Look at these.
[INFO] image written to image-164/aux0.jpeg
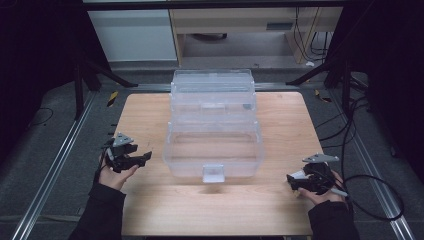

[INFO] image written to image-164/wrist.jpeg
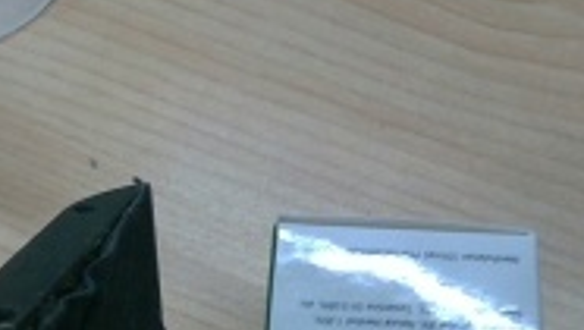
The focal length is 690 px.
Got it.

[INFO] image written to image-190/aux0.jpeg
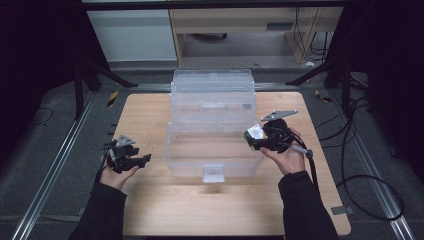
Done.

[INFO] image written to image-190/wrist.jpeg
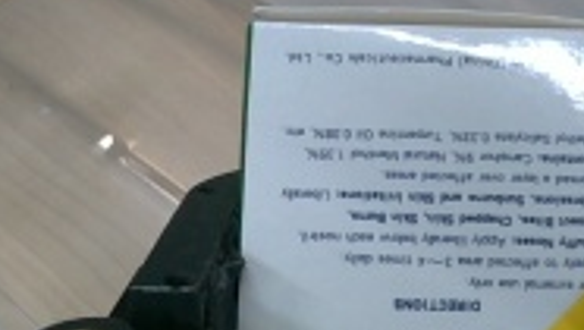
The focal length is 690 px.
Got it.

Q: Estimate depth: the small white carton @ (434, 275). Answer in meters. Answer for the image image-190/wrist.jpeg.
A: Roughly 0.081 metres.
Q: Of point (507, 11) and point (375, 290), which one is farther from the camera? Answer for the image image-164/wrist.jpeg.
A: Point (507, 11).
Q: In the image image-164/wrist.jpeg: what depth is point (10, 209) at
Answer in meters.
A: Roughly 0.167 metres.
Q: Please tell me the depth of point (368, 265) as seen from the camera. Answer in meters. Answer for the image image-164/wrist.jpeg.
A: Roughly 0.112 metres.
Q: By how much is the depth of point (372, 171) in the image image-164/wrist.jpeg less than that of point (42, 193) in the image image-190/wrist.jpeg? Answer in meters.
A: 0.129 metres.
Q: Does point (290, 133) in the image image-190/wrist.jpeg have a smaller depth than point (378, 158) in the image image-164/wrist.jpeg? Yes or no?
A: Yes.
